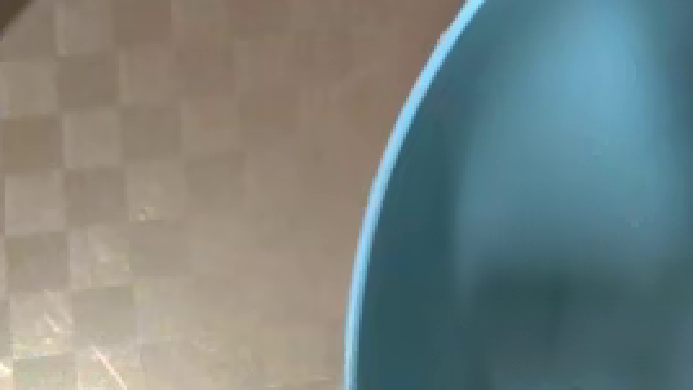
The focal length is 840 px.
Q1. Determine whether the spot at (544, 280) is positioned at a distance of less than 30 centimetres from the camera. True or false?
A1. true

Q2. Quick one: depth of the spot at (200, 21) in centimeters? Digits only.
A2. 18.6

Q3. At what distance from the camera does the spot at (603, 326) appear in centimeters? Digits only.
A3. 17.5

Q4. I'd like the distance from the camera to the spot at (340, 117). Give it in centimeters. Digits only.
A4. 18.4

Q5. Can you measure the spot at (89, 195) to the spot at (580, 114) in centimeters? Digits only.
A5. 10.4

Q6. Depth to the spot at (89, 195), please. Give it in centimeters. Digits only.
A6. 18.1

